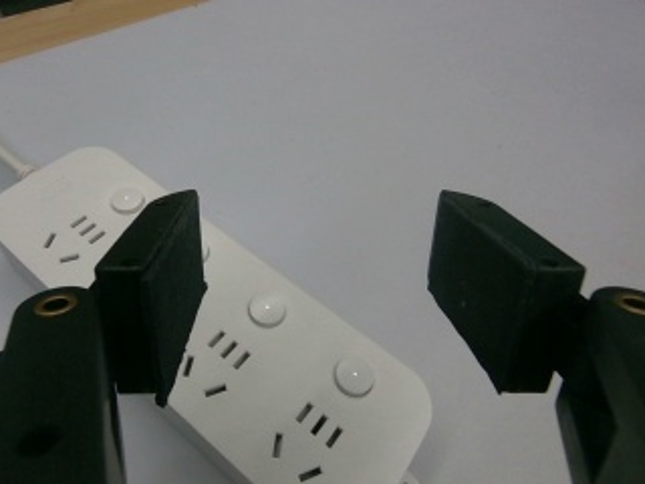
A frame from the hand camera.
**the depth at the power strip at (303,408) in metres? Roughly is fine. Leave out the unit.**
0.15

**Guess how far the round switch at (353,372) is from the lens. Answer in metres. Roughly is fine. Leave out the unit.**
0.16

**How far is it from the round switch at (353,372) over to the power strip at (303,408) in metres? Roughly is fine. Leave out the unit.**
0.02

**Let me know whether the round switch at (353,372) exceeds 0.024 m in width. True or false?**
False

